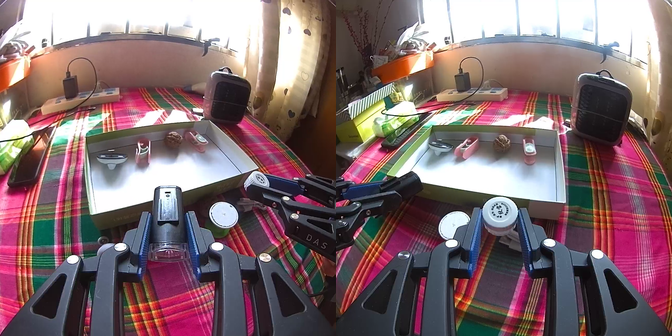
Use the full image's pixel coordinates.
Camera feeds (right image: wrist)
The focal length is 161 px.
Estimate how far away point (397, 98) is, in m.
0.52
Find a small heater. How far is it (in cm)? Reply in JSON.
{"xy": [601, 110], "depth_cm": 22.9}
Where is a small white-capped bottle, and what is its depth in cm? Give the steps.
Pixel: (500, 212)
Endpoints: (482, 216), (517, 216)
Apparent span = 517 - 482 = 35 px
Actual span ≈ 2.5 cm
Depth = focal length × actual span / apparent span = 161 × 2.5 / 35 = 11.5 cm
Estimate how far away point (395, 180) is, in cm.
14.2
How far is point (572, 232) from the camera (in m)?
0.16
